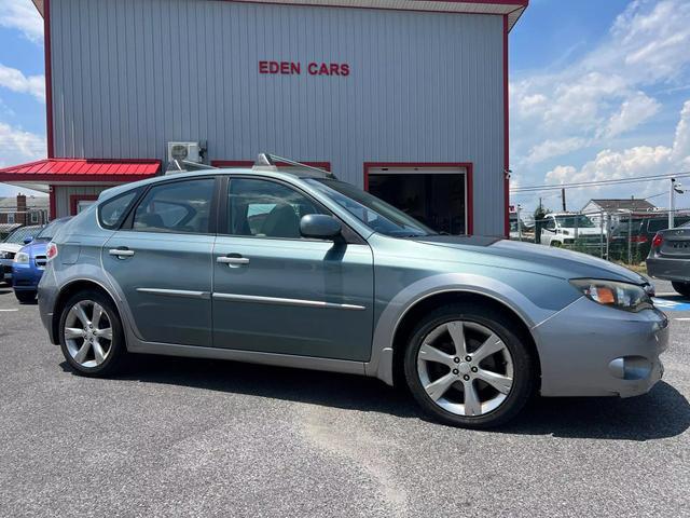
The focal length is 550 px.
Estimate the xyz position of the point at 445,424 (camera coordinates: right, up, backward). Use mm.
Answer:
(622, -1021, -3363)

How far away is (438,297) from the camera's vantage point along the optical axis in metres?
3.38

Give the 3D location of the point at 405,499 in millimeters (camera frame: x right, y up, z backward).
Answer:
(279, -1100, -2500)

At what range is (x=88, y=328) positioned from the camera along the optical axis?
441cm

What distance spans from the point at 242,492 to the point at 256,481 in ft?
0.38

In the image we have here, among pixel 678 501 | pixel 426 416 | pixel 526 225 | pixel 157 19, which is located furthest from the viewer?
pixel 526 225

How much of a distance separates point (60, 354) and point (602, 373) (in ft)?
15.7

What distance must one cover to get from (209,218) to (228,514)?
230 centimetres

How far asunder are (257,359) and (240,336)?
8.0 inches

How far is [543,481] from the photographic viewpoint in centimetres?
263

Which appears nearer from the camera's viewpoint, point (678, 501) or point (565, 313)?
point (678, 501)

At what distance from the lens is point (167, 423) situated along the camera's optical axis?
11.3 ft

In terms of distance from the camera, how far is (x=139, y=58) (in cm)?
1378

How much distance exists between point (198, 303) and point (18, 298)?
7.38 metres

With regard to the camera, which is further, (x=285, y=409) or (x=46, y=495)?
(x=285, y=409)

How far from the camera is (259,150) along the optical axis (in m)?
14.3

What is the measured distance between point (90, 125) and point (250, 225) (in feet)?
38.7

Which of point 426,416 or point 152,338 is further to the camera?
point 152,338

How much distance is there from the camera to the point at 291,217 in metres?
3.88

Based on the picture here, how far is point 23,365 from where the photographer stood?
495 cm

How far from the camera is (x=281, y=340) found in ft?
12.3

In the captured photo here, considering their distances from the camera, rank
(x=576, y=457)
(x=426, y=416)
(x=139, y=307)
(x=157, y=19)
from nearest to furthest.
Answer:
(x=576, y=457)
(x=426, y=416)
(x=139, y=307)
(x=157, y=19)

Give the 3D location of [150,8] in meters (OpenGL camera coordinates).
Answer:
(-4.90, 6.31, -13.73)
